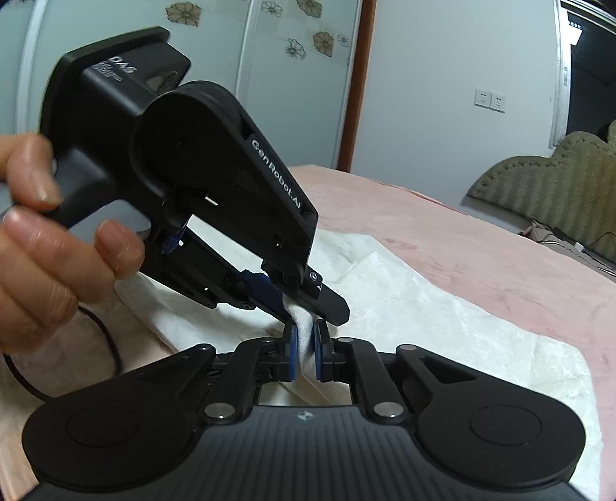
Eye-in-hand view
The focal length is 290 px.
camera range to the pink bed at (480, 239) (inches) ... 22.2
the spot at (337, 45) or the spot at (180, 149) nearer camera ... spot at (180, 149)
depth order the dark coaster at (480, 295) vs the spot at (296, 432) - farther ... not found
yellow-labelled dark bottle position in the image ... not in frame
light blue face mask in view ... no
